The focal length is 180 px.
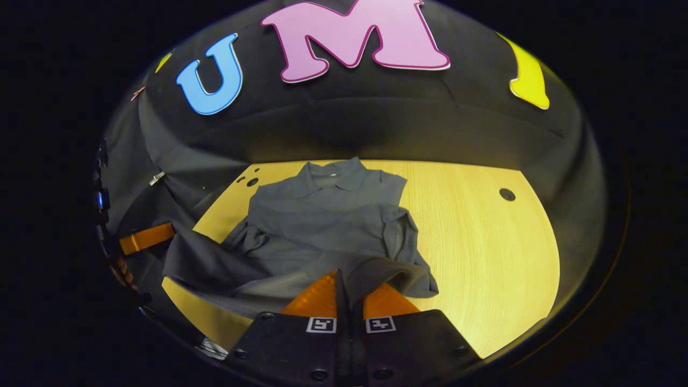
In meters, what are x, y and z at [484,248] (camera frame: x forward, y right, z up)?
(0.243, 0.274, -0.113)

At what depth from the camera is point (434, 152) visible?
438 millimetres

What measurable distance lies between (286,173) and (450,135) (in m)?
0.55

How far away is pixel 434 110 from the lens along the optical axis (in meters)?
0.31

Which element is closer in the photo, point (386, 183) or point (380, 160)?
point (386, 183)

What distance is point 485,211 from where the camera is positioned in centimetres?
30.7

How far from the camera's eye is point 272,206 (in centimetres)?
38.7

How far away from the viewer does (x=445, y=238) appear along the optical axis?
289 mm

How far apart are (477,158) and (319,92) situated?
1.601ft

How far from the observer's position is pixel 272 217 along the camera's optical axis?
361mm

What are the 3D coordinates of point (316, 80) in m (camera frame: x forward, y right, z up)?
(0.286, -0.062, 0.287)

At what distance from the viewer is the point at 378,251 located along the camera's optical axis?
10.77 inches

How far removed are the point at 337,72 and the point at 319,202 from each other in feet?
1.16

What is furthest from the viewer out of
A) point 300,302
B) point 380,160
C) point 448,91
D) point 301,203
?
point 380,160

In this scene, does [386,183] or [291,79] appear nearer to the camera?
[291,79]

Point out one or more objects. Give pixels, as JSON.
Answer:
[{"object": "shirt", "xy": [323, 220]}]

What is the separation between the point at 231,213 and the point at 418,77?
2.188ft

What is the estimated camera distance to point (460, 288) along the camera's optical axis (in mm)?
203
